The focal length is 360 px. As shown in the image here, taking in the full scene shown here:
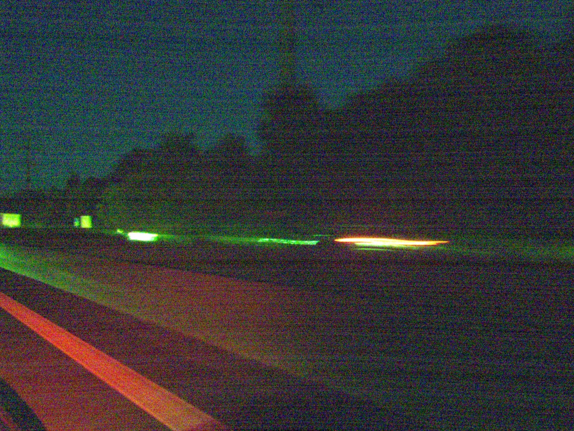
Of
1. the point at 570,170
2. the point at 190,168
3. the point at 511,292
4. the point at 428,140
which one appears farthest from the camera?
the point at 190,168

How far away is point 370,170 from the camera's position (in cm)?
3155

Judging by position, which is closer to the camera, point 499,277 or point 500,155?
point 499,277

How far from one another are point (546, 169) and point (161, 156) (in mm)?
52201

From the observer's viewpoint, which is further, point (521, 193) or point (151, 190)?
point (151, 190)

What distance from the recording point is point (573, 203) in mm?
19052

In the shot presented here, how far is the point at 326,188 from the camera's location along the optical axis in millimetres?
34166

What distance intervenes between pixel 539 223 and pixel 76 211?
75.1 meters

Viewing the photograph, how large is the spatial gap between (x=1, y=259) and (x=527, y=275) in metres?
15.3

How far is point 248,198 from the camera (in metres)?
41.8

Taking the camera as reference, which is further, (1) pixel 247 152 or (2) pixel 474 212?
(1) pixel 247 152

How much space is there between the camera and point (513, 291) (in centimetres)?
256

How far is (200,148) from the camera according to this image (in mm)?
61328

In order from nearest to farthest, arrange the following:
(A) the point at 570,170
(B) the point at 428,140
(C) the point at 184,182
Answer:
(A) the point at 570,170 → (B) the point at 428,140 → (C) the point at 184,182

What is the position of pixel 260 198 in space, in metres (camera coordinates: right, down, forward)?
(-3.03, -1.88, 41.29)

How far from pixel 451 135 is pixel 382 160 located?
18.8 feet

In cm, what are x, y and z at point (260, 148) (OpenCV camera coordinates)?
(-307, -745, 4085)

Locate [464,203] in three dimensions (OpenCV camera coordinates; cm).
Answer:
(1128, -74, 2274)

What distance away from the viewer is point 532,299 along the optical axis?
7.94ft

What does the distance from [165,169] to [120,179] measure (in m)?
21.8

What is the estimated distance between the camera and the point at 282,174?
3896cm

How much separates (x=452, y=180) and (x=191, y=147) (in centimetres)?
4491

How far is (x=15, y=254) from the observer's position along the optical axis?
37.3ft
